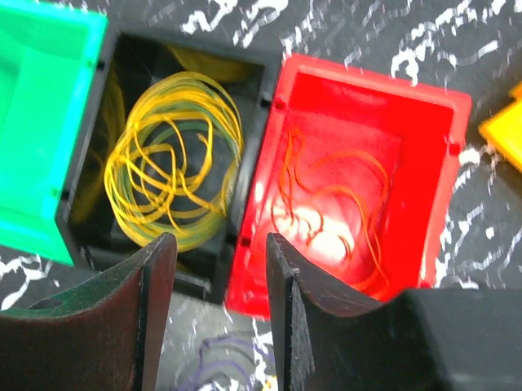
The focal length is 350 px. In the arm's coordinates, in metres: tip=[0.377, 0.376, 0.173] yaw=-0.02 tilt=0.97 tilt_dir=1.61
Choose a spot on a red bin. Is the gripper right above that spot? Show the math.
Red bin: pixel (438, 187)
Where the gripper would land: (234, 238)
Gap right in the image ≈ 0.126 m
Gap up in the image ≈ 0.030 m
Image right, in the arm's axes = (cos(yaw), sin(yaw)) = (cos(-0.02), sin(-0.02)) = (1.000, -0.020)
Image up, in the arm's axes = (-sin(yaw), cos(yaw)) = (0.020, 1.000)
Move = gap right × image right + gap up × image up = 0.126 × (1.000, -0.020) + 0.030 × (0.020, 1.000) = (0.127, 0.027) m
New position = tip + move = (0.377, 0.376) + (0.127, 0.027) = (0.504, 0.403) m
Length of the move = √(0.127² + 0.027²) = 0.130 m
Lined up (within 0.02 m)? 0.130 ≥ 0.02, so no
